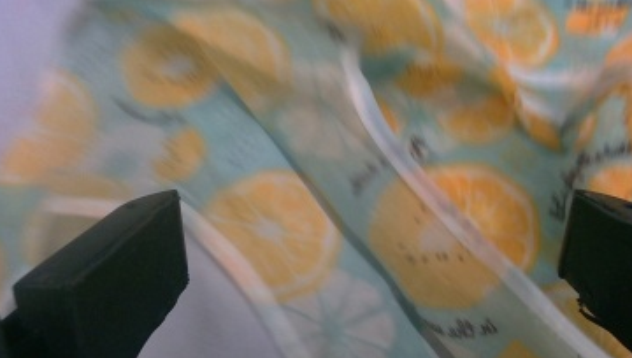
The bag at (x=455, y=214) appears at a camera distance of 143 millimetres.
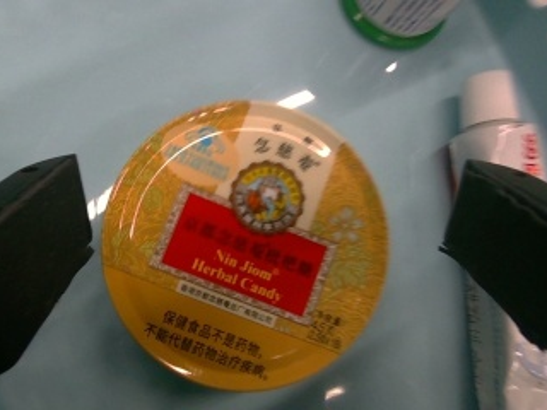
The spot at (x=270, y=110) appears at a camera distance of 93 millimetres.
